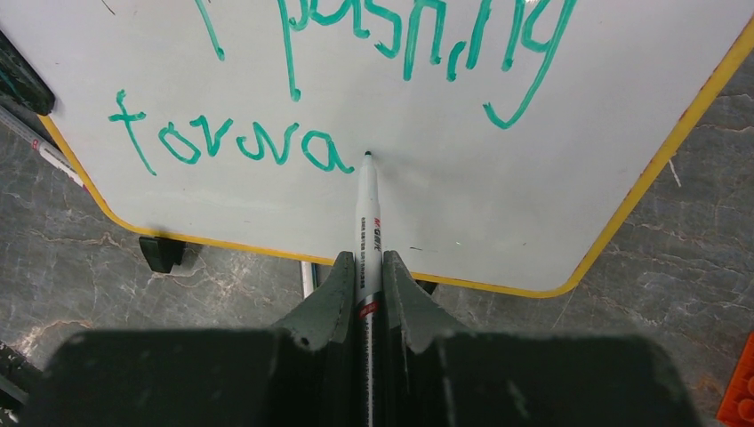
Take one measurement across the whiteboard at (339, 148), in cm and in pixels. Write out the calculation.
Real span ≈ 30.0 cm
Endpoints: (62, 148), (674, 148)
Span in the image = 674 − 62 = 612 px
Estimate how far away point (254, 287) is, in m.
0.275
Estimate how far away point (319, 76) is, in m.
0.156
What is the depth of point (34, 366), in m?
0.286
